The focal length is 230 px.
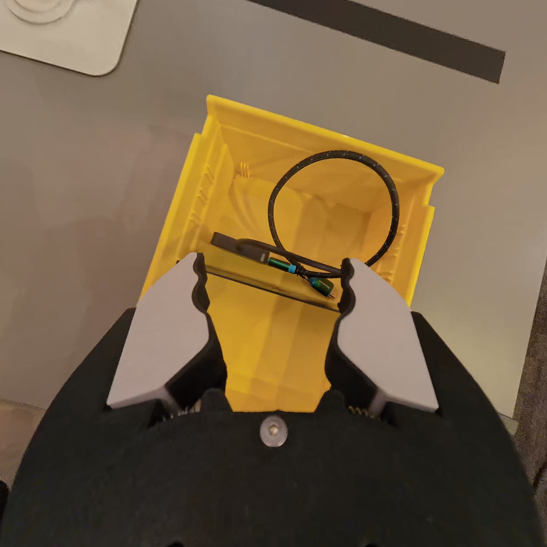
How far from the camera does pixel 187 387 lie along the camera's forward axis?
6.5 centimetres

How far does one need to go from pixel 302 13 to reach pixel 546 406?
164.1 cm

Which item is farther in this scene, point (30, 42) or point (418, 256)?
point (30, 42)

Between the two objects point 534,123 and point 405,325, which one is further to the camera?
point 534,123

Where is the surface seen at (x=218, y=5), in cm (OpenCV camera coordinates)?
(-7.2, -35.6, 30.4)

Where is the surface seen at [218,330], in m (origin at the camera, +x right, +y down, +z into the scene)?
(-0.067, 0.070, 0.281)

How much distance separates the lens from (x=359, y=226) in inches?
11.69

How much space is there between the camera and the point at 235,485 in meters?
0.042

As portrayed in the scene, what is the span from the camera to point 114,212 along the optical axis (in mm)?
289

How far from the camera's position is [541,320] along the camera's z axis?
1021mm

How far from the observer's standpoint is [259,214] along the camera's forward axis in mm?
292

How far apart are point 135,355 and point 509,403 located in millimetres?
432

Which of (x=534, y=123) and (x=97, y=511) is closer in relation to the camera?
(x=97, y=511)

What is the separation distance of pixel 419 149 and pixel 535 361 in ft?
4.318

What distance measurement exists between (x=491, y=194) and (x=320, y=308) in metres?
0.276

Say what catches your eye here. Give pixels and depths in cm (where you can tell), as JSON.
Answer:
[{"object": "yellow bin", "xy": [296, 133], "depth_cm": 20.4}, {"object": "looped black braided HDMI cable", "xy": [395, 207]}, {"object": "clear divider", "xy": [266, 285]}, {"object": "black adapter", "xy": [240, 247], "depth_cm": 23.0}]

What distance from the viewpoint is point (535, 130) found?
1.020ft

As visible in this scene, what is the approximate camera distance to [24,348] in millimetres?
276
